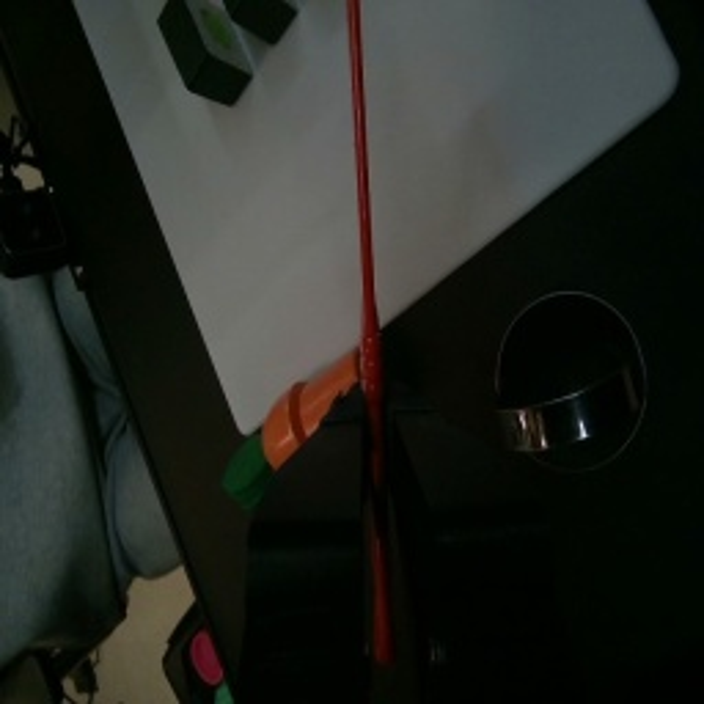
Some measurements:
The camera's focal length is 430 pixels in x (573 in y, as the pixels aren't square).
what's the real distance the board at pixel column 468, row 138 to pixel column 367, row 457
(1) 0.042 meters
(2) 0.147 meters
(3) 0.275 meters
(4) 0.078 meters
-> 2
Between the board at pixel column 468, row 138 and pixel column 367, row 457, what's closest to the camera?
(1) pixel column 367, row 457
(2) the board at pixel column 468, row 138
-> 1
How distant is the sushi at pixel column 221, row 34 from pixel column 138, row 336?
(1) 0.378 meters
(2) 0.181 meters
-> 2
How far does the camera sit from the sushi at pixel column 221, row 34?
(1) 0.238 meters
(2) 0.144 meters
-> 1
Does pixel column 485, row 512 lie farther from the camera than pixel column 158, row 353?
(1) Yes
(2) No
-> 2
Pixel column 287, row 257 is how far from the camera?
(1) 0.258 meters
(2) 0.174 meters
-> 1
